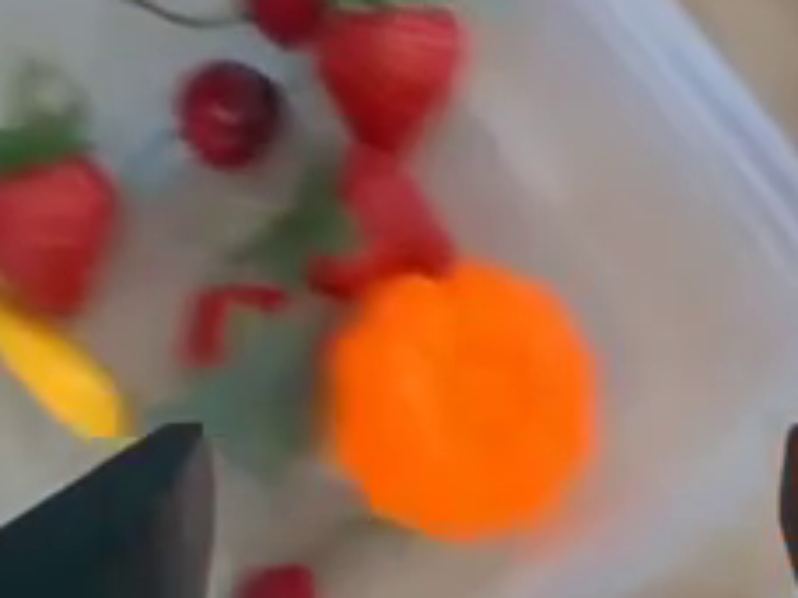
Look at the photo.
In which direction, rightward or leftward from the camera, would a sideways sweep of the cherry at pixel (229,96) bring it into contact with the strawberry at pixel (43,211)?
Leftward.
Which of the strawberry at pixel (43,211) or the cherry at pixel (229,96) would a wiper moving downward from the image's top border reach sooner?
The cherry.
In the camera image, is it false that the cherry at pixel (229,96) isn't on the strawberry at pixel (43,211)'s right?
Yes.
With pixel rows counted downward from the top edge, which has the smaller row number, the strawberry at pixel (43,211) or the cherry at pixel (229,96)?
The cherry.
